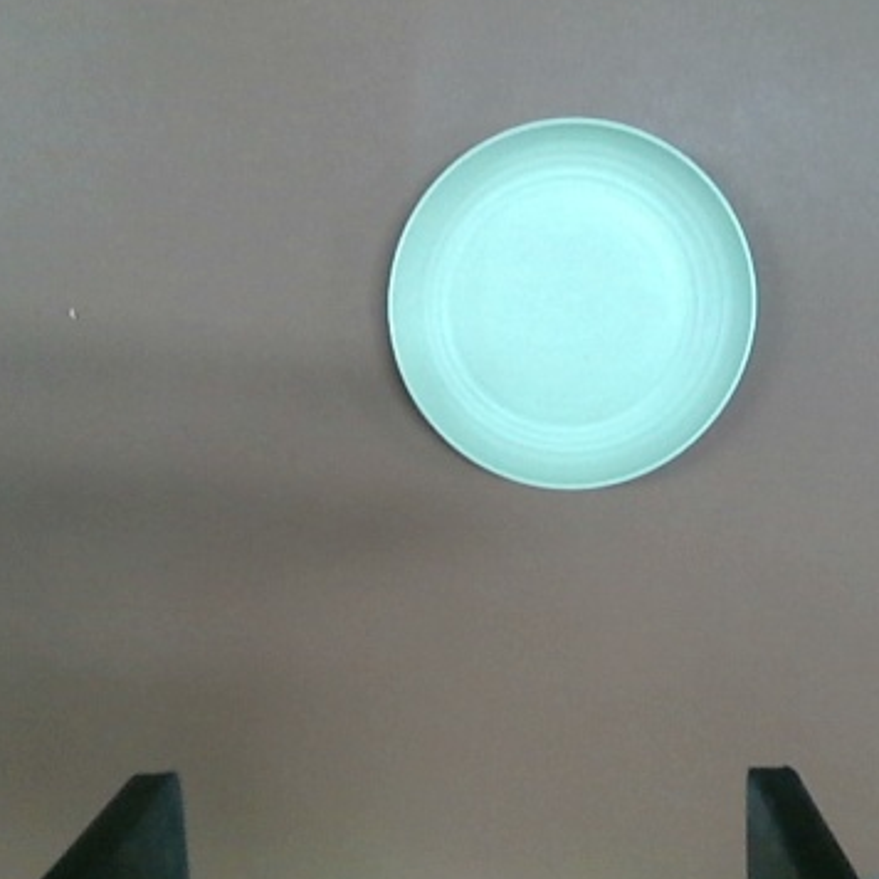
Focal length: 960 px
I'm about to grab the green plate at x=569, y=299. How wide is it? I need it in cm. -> 22.5
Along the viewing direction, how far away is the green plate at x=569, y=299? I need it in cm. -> 59.9
